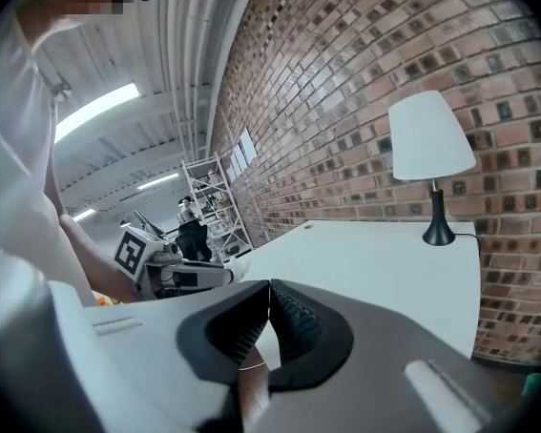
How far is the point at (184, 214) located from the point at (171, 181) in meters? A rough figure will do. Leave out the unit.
2.6
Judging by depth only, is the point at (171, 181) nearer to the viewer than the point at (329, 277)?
Nope.
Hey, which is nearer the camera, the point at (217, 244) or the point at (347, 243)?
point at (347, 243)
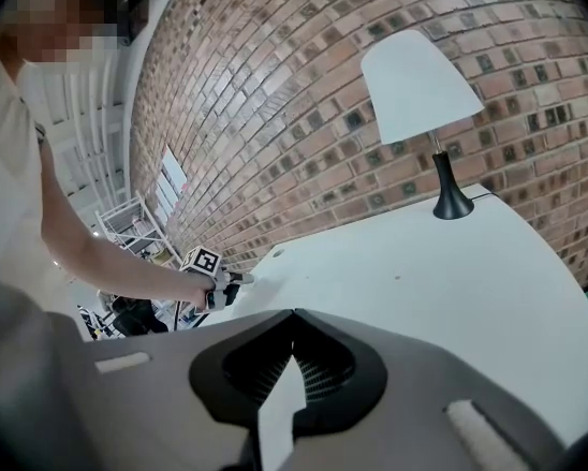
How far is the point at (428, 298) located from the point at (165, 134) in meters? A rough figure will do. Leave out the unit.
1.4
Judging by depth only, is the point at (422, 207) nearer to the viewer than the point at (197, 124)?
Yep.
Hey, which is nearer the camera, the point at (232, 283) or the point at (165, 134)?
point at (232, 283)
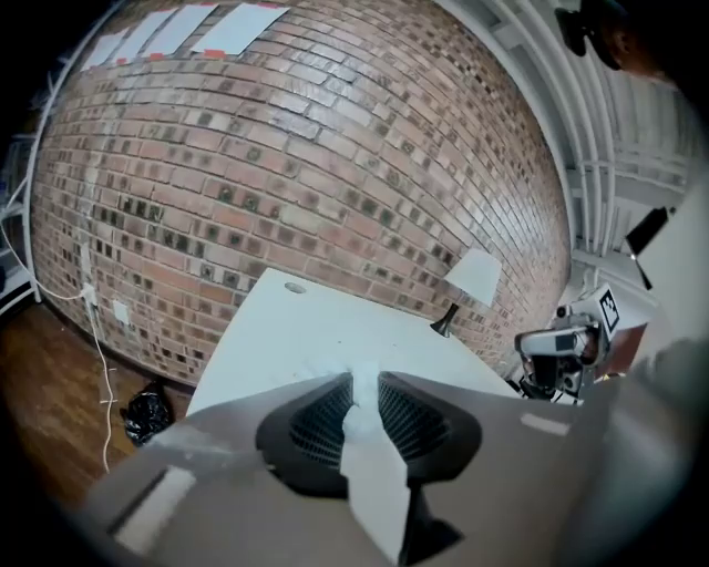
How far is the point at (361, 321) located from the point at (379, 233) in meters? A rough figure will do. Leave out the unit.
0.3
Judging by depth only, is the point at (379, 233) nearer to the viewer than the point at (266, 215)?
Nope.
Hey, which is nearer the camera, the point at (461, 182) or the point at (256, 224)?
point at (256, 224)
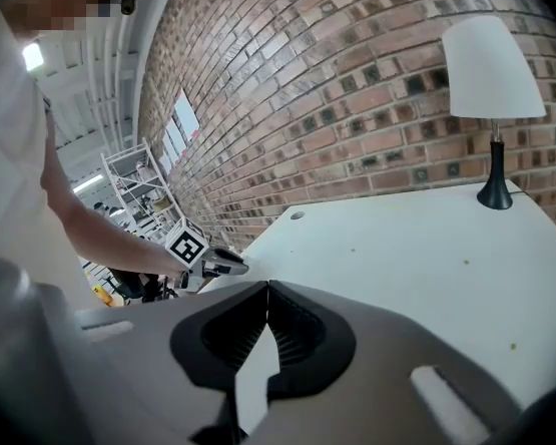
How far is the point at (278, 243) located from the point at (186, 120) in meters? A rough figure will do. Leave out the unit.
1.0
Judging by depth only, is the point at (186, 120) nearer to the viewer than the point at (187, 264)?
Nope.
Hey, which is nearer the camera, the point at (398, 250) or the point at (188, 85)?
point at (398, 250)
